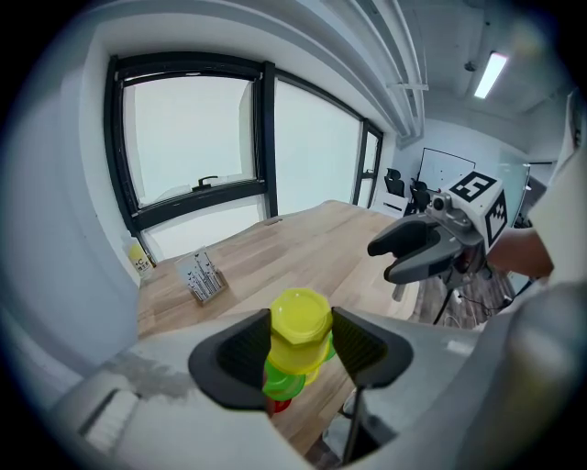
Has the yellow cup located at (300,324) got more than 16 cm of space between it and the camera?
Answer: Nope.
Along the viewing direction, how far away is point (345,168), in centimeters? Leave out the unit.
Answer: 168.5
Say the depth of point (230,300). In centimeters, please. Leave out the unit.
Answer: 35.0
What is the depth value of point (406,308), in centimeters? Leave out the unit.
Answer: 31.2
